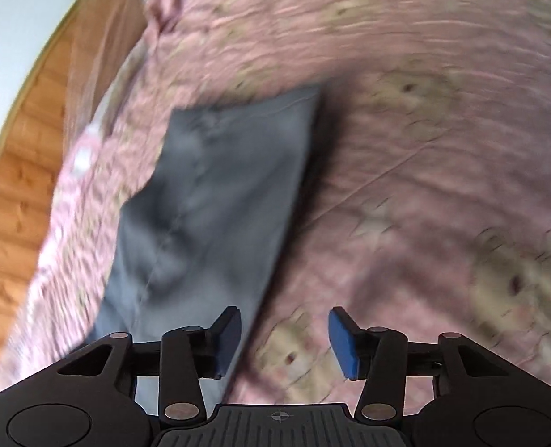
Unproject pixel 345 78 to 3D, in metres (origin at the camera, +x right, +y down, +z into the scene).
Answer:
(0.052, -0.110, 0.231)

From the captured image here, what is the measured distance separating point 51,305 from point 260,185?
0.51 meters

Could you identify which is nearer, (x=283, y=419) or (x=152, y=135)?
(x=283, y=419)

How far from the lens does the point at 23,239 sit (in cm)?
56.8

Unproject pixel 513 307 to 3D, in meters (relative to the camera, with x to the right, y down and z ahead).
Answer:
(0.112, 0.037, 0.124)

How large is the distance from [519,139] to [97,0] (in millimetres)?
766

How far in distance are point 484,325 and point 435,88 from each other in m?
0.14

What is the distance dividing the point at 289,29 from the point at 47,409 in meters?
0.33

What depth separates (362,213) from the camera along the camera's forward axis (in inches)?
7.48

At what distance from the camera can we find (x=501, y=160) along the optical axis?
0.15m

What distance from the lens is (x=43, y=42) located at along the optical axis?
1.618 ft

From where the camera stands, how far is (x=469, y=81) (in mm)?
169

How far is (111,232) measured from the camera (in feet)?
1.25

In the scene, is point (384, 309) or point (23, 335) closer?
point (384, 309)

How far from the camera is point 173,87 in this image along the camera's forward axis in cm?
40.4

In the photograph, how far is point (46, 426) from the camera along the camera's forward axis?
4.4cm

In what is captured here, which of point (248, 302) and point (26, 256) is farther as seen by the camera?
point (26, 256)

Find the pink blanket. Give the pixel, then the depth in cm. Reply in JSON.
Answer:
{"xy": [433, 159], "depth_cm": 17.4}
